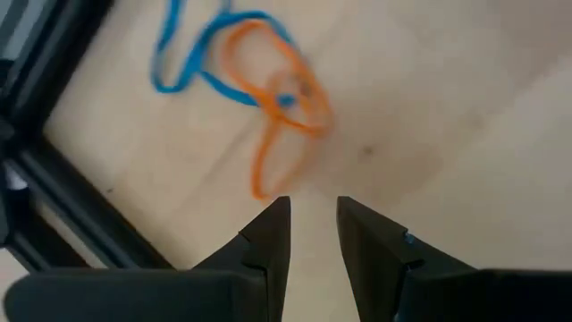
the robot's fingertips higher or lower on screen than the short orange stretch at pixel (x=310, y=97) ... lower
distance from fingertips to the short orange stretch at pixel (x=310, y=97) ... 69 mm
